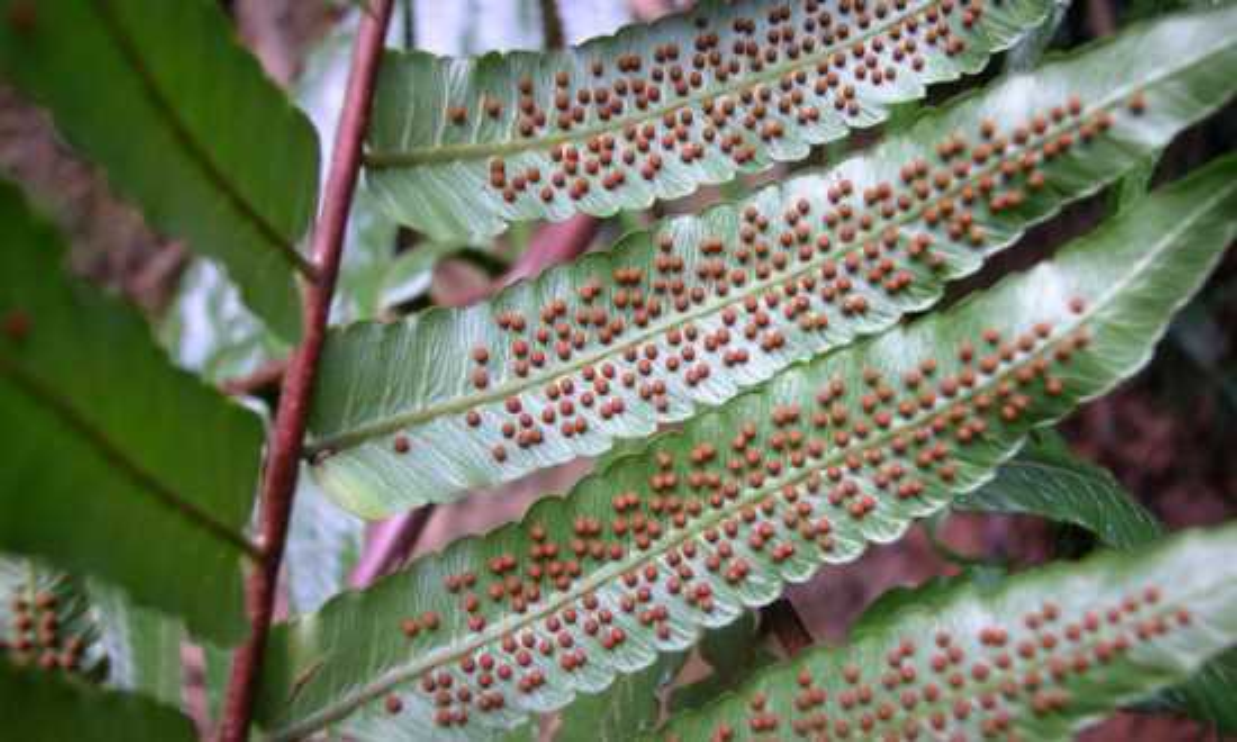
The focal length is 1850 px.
Question: Estimate the distance from the camera to the green leaflet at (x=1064, y=493). (Unit: centimeters)
Answer: 28.2

